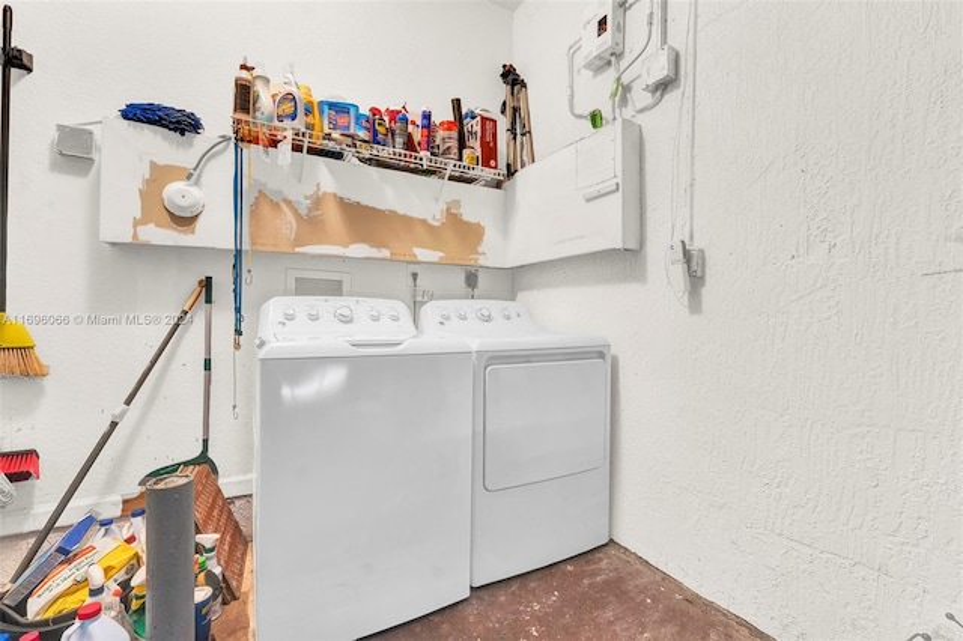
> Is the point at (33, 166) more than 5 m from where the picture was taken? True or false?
false
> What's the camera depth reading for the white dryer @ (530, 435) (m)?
2.1
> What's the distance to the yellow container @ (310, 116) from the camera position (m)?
2.4
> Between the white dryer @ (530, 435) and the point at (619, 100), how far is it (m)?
1.5
